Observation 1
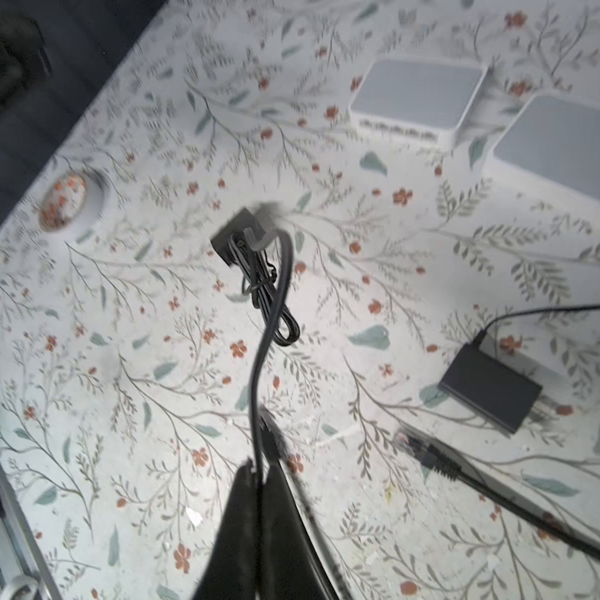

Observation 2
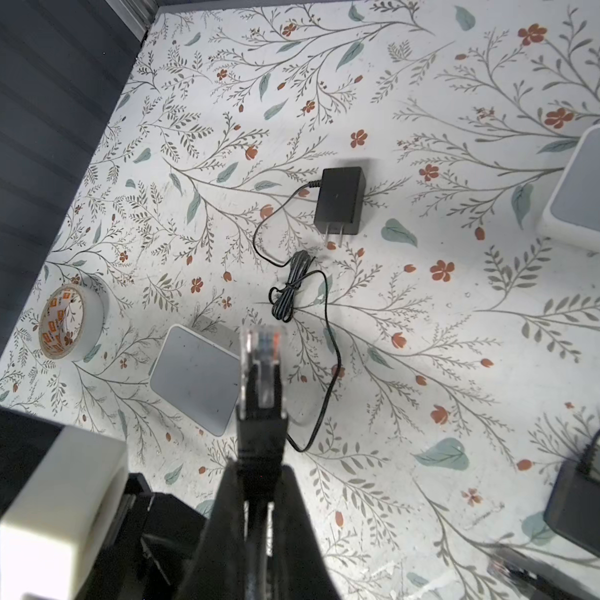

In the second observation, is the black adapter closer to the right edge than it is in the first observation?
no
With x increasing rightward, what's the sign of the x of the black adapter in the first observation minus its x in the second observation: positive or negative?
positive
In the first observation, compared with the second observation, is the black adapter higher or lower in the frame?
lower
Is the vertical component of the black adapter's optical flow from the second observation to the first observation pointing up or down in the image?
down
